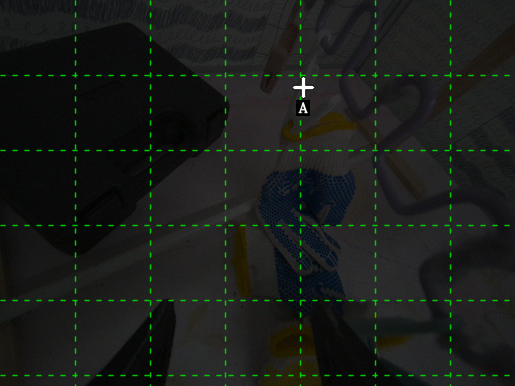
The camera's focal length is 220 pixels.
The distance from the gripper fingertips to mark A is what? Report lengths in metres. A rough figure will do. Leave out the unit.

0.15

